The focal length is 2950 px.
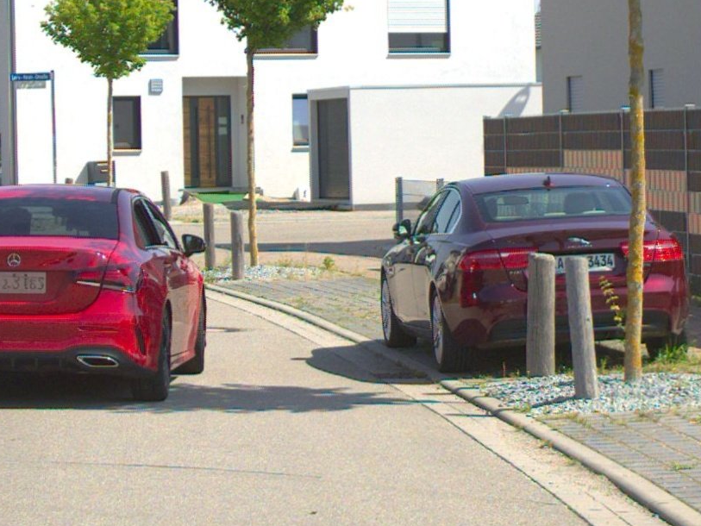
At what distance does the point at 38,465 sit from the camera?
15348 mm

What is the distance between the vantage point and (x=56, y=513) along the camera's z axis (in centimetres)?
1315

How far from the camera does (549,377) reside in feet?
70.5

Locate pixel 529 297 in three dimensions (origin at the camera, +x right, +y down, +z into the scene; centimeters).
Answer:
(127, 25, 2097)

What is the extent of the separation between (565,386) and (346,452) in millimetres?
3939

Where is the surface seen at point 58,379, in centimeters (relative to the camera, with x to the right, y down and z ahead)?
(-187, 74, 1887)

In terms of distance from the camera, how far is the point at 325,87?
6678 cm

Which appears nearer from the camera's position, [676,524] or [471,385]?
[676,524]

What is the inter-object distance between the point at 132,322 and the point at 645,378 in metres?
4.19

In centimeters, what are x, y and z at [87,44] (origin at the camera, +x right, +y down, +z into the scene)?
(-575, -474, 6436)

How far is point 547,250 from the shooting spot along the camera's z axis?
20.9 metres

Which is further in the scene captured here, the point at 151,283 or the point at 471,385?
the point at 471,385

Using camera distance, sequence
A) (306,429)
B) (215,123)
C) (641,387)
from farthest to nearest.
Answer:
(215,123), (641,387), (306,429)

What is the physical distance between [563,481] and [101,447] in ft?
9.55

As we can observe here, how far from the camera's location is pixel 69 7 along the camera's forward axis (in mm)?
64248

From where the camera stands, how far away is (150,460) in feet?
51.0

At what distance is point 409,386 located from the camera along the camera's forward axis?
69.7 ft

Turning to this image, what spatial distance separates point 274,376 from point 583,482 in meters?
7.37

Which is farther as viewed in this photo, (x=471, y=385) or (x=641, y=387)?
(x=471, y=385)

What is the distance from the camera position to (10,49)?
217 ft

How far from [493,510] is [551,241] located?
7.55 meters

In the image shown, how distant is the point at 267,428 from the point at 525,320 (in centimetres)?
372

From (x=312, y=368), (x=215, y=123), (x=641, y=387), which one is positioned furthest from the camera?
(x=215, y=123)
